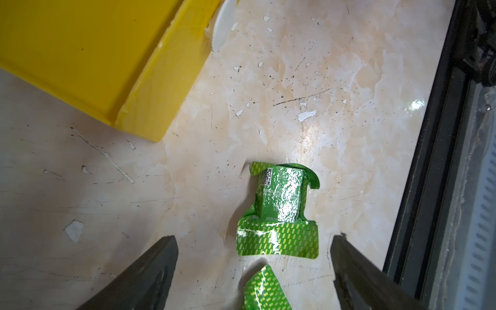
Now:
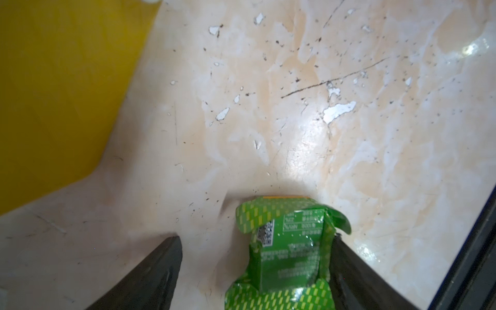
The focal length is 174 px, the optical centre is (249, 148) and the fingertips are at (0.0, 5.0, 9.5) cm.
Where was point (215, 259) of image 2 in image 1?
[232, 209]
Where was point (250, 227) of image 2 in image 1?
[258, 172]
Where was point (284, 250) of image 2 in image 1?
[277, 191]
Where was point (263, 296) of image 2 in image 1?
[263, 222]
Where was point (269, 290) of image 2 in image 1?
[267, 218]
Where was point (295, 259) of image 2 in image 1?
[284, 199]
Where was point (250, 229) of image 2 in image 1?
[258, 172]
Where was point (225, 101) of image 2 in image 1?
[241, 105]
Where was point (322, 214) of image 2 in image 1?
[302, 172]
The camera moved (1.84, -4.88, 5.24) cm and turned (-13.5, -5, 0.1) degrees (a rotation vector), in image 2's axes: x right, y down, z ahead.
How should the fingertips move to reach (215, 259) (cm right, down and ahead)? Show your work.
Match in image 1: (232, 209)
Lens distortion: small
With the camera's turn undone = (232, 209) rotated by (13.5, 5, -0.1) degrees = (248, 166)
Disparity in y = 166 - 259 = -93 px
Pixels from centre = 166 - 148 = 18 px
Depth = (focal length × move down - pixels from centre × move ahead) / disparity = (174 × (-4.88) - 18 × 5.24) / (-93) = (-849.12 - 94.32) / (-93) = -943.44 / (-93) = 10.1 cm
Right of the camera ≈ -2.0 cm
Down from the camera ≈ 6.0 cm
From the fingertips = (right, down, depth) - fingertips = (-2.0, 6.0, 10.1) - (0.0, 5.0, 9.5) = (-2.0, 1.0, 0.6) cm
Is that point where the fingertips would close? maybe
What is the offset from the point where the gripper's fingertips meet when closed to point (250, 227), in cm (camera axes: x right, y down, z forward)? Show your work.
Match in image 1: (258, 172)
Lens distortion: small
With the camera's turn undone = (258, 172) rotated by (13.5, 5, -0.1) degrees = (273, 131)
Disparity in y = 131 - 227 = -96 px
Pixels from centre = 131 - 148 = -17 px
Depth = (focal length × move down - pixels from centre × move ahead) / disparity = (174 × (-4.88) - (-17) × 5.24) / (-96) = (-849.12 - (-89.08)) / (-96) = -760.04 / (-96) = 7.9 cm
Right of the camera ≈ 0.0 cm
Down from the camera ≈ 3.4 cm
From the fingertips = (right, down, depth) - fingertips = (0.0, 3.4, 7.9) - (0.0, 5.0, 9.5) = (0.0, -1.6, -1.6) cm
Is that point where the fingertips would close? no
